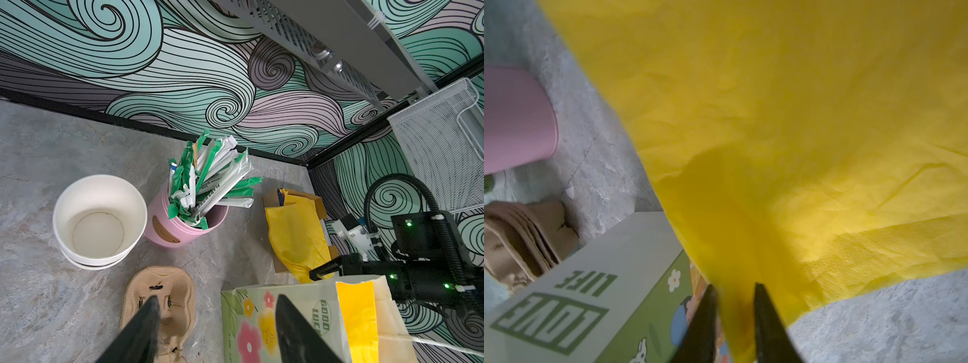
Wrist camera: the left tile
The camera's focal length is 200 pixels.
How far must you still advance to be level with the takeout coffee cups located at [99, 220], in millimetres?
Around 177 millimetres to go.
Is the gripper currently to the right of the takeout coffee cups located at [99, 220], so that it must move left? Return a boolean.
True
